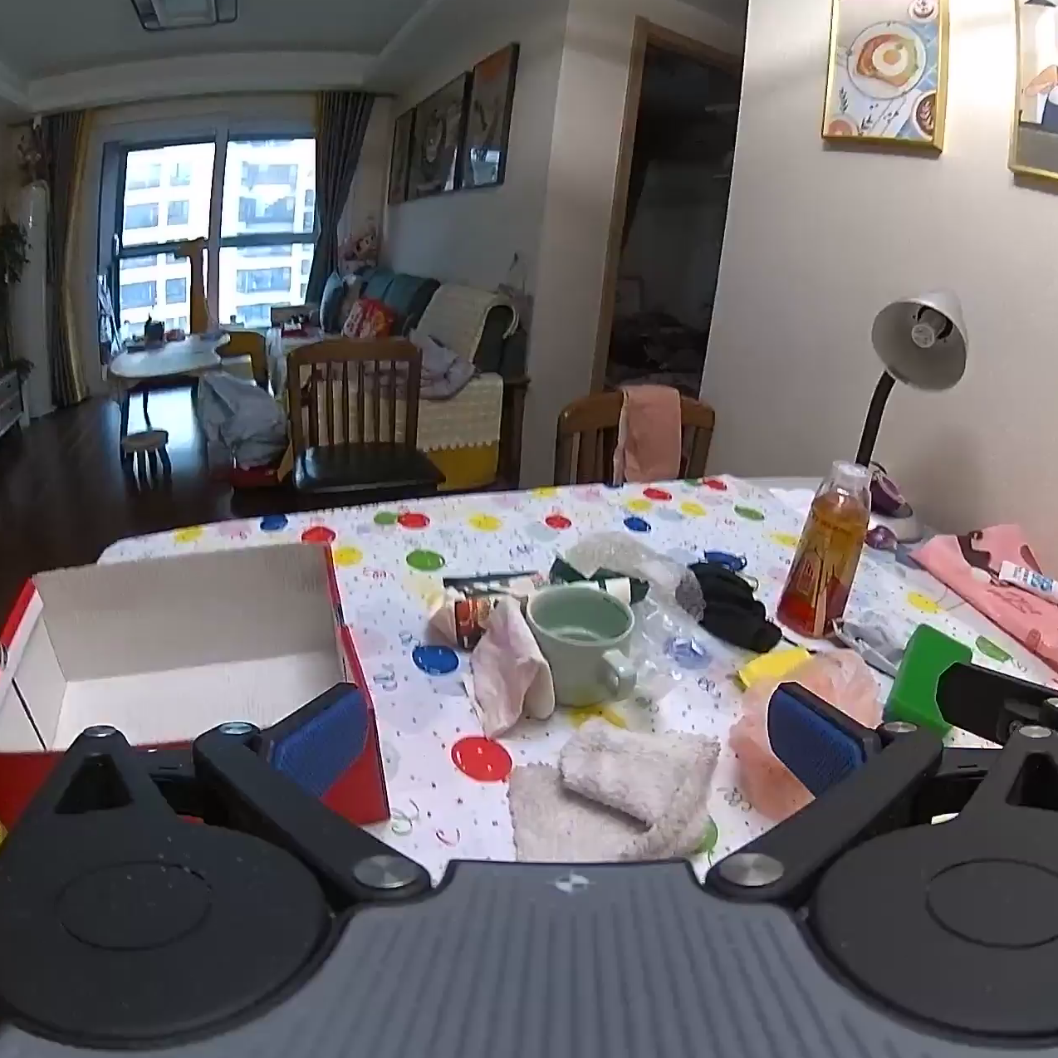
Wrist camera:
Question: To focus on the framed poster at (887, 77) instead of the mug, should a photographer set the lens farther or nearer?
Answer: farther

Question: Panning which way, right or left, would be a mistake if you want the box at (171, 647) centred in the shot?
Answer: right

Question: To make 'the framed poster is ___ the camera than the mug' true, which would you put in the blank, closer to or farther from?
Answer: farther from

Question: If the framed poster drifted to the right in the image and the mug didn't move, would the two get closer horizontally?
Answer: no

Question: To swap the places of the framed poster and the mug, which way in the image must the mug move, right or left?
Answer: right

